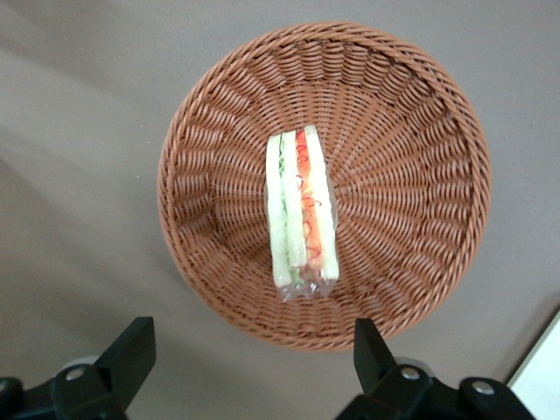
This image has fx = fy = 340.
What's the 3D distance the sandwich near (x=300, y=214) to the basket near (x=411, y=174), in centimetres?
14.1 centimetres

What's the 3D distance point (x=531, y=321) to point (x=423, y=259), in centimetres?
15.5 centimetres

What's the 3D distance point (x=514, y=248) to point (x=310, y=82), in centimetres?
27.2 centimetres

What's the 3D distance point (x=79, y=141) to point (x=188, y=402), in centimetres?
32.3 centimetres

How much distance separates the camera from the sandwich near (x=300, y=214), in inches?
10.0 inches

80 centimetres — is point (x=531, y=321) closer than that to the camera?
yep

